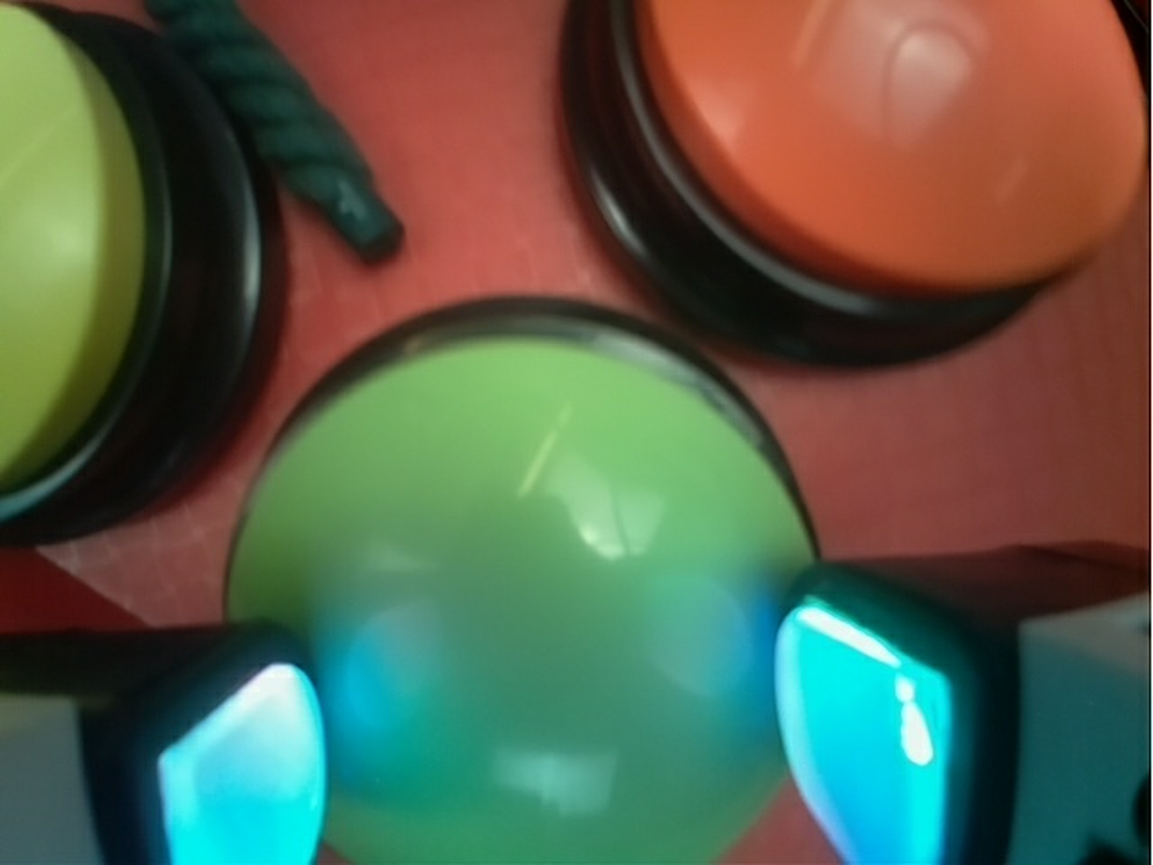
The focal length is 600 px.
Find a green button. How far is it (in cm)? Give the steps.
Location: (530, 557)
Edges: (229, 600), (780, 600)
Size in the image = 780 - 229 = 551 px
Real size ≈ 6.4 cm
Depth = focal length × real size / size in the image = 600 × 6.4 / 551 = 7.0 cm
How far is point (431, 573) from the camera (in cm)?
6.4
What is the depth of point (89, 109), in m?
0.062
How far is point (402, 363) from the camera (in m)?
0.065
